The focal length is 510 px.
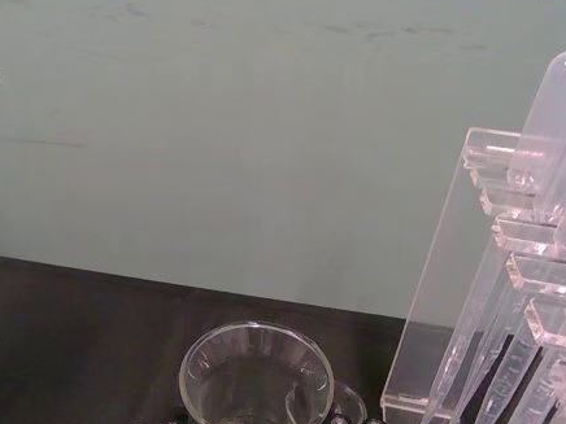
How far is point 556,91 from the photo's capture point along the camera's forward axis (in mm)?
189

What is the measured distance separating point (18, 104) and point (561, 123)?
62.4cm

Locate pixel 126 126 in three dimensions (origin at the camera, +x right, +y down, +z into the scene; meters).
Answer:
(-0.197, -0.108, 0.628)

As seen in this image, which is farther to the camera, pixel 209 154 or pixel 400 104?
pixel 209 154

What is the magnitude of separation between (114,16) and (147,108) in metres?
0.112

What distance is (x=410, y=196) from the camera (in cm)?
64.3

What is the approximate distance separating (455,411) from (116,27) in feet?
1.651

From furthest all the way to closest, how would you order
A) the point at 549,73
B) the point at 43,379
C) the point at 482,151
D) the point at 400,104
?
the point at 400,104, the point at 43,379, the point at 482,151, the point at 549,73

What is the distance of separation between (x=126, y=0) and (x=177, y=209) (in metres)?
0.274

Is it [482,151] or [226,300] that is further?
[226,300]

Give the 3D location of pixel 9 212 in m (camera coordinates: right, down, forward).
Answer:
(-0.402, 0.000, 0.715)

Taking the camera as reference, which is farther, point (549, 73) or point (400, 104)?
point (400, 104)

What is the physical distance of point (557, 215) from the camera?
181 mm

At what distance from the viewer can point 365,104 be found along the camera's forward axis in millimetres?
585

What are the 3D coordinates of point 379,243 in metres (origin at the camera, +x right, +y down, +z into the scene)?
(0.126, 0.041, 0.690)

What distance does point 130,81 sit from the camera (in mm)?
595

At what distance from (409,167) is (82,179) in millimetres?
426

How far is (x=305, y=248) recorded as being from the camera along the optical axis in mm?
708

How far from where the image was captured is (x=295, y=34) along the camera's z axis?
549 mm

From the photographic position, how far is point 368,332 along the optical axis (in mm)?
385

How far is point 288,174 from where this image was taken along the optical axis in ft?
2.117

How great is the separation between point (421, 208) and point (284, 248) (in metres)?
0.186

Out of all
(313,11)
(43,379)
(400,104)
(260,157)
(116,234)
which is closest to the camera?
(43,379)
